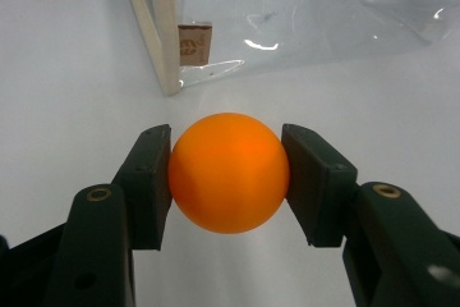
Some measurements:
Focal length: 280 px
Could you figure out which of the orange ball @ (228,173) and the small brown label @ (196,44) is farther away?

the small brown label

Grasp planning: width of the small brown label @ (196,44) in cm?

~1.6 cm

